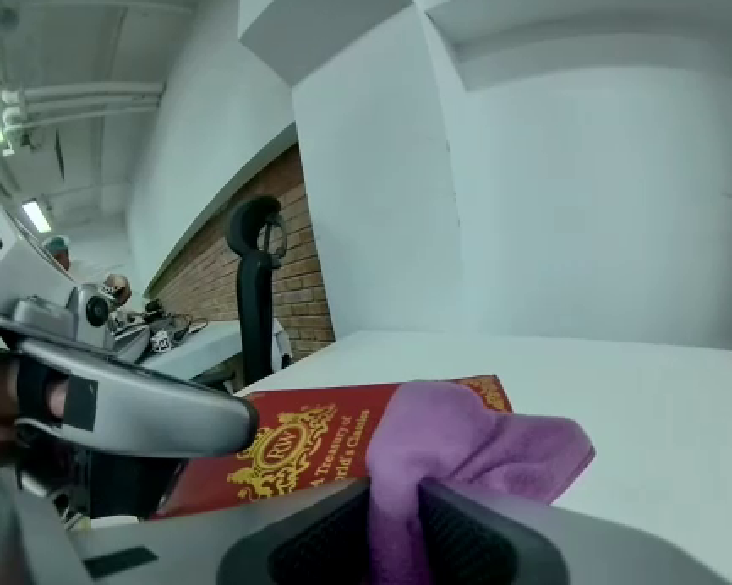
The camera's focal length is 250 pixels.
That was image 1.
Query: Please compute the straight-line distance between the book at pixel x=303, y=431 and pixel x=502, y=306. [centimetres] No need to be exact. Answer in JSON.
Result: {"estimate_cm": 40}
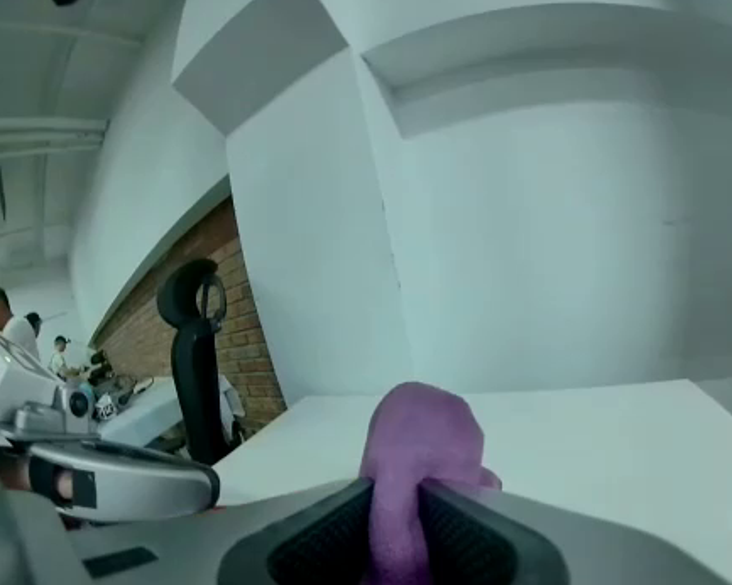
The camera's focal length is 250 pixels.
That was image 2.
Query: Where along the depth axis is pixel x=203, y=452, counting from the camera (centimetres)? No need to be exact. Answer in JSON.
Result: {"estimate_cm": 44}
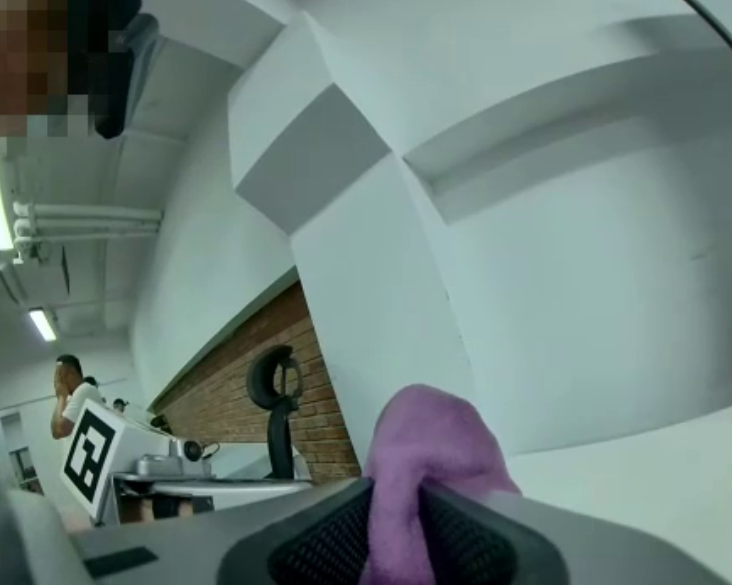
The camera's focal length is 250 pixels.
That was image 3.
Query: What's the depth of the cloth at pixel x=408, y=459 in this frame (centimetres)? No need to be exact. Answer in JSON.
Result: {"estimate_cm": 9}
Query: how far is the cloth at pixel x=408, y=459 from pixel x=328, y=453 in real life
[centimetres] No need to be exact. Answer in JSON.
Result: {"estimate_cm": 110}
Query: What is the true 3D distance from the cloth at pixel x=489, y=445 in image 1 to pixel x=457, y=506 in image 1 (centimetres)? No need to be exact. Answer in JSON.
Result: {"estimate_cm": 5}
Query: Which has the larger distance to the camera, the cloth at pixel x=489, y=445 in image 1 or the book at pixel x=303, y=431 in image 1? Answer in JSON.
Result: {"estimate": "book"}
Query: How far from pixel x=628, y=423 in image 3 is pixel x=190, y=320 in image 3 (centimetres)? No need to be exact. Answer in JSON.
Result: {"estimate_cm": 211}
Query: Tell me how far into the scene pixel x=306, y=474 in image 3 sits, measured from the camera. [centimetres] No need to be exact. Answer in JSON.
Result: {"estimate_cm": 105}
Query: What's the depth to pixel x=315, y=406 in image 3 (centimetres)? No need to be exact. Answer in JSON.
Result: {"estimate_cm": 101}
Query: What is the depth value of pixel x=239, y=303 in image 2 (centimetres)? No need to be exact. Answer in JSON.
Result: {"estimate_cm": 97}
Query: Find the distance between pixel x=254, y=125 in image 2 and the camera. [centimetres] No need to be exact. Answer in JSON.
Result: {"estimate_cm": 58}
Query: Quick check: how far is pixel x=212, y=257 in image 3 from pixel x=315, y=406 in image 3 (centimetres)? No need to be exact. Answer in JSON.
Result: {"estimate_cm": 92}
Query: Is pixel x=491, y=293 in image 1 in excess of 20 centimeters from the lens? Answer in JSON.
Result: {"estimate": true}
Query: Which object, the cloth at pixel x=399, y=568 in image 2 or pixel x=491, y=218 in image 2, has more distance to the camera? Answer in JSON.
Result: {"estimate": "pixel x=491, y=218 in image 2"}
